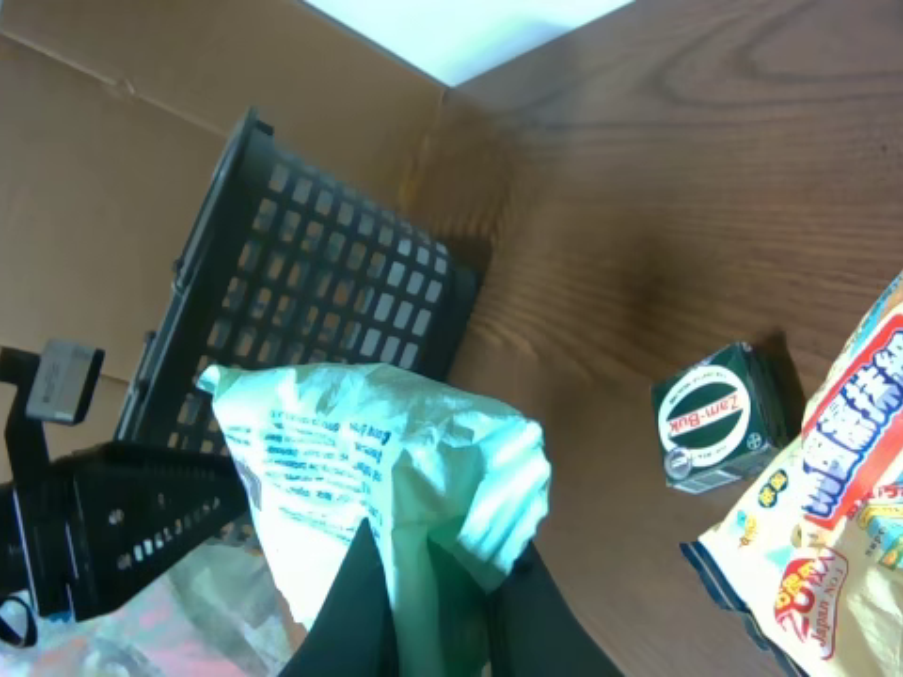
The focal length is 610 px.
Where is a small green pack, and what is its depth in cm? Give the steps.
Location: (719, 414)
Opposite edges: (659, 437), (778, 397)
Span in the image = √((778 − 659)² + (437 − 397)²) = 126 px
Physical span ≈ 6.4 cm
Distance = focal length × physical span ÷ span in the image = 610 × 6.4 ÷ 126 = 31.0 cm
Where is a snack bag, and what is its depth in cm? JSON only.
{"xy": [866, 548], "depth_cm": 22.1}
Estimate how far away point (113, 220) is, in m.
0.842
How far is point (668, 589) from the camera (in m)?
0.333
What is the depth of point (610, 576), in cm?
37.0
